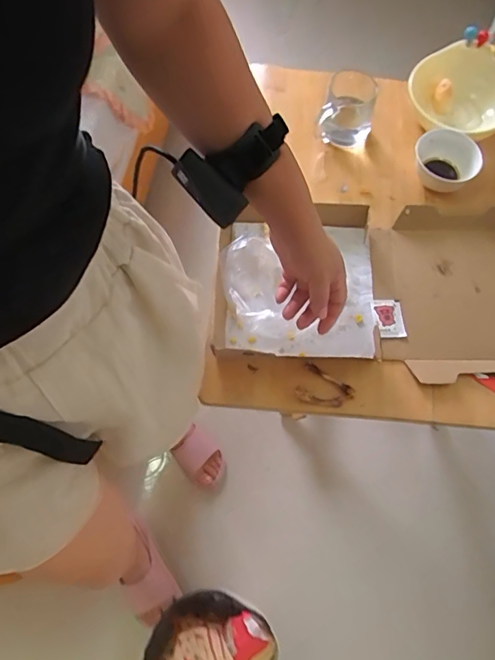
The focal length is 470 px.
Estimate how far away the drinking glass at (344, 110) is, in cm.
82.4
